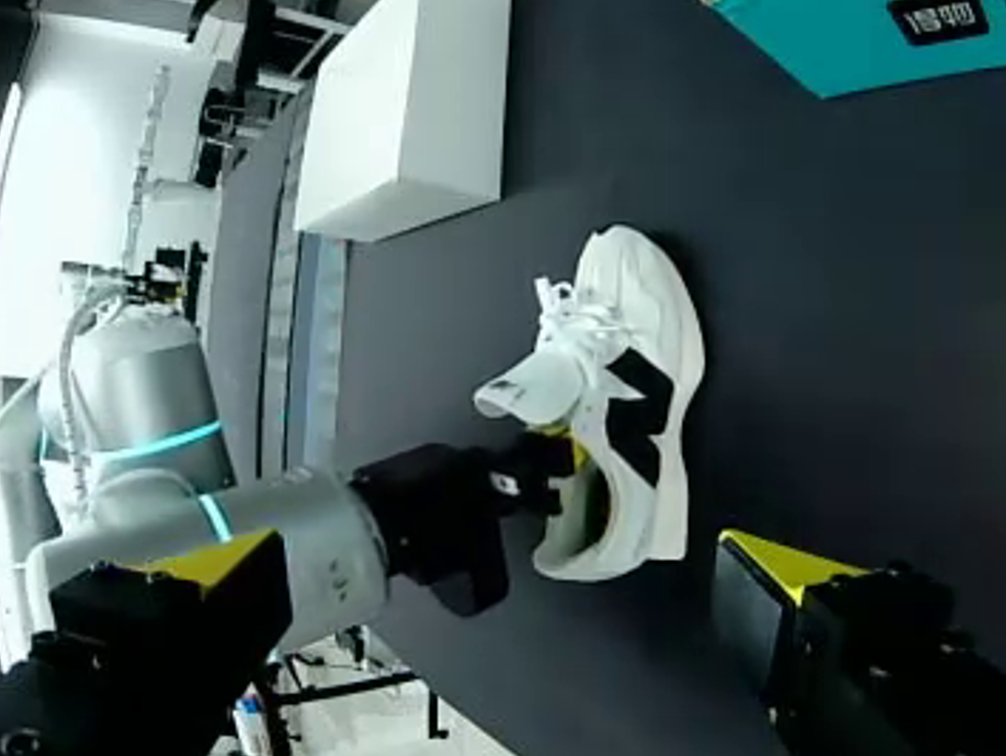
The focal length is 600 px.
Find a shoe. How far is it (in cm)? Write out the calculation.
Location: (615, 365)
Edge pixels: (589, 240), (589, 578)
Span in the image = 578 - 240 = 338 px
Actual span ~ 27.1 cm
Distance = focal length * actual span / span in the image = 600 * 27.1 / 338 = 48.1 cm
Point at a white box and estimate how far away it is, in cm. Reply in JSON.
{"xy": [407, 120], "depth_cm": 62.7}
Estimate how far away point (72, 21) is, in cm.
350.1
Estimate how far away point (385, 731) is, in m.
2.610
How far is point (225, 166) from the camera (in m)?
3.681
